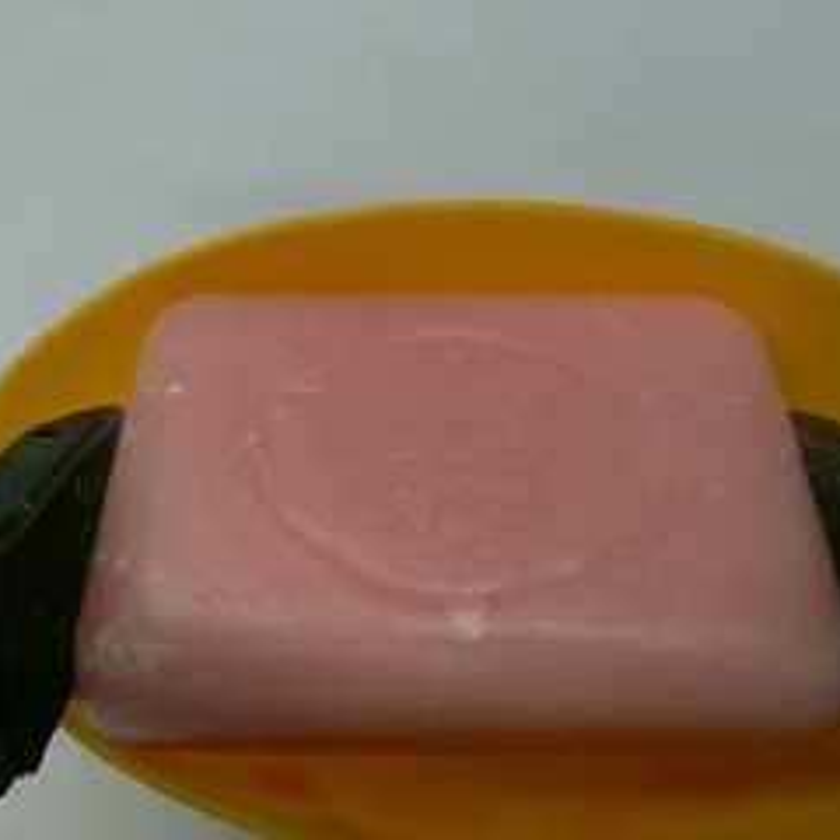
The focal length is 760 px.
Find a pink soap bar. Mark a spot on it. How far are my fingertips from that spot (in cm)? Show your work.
Where the fingertips would meet: pixel (433, 463), depth ≈ 11.2 cm
Pink soap bar: pixel (463, 530), depth ≈ 7.2 cm
Forward = object depth − fingertip depth = 7.2 − 11.2 = -4.0 cm
Right of the fingertips ≈ 0.0 cm
Down from the fingertips ≈ 0.4 cm
Total distance = √(forward² + right² + down²) = √((-4.0)² + 0.0² + 0.4²) = 4.0 cm
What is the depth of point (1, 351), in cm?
17.1
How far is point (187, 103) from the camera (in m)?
0.188
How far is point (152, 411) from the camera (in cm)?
8.0
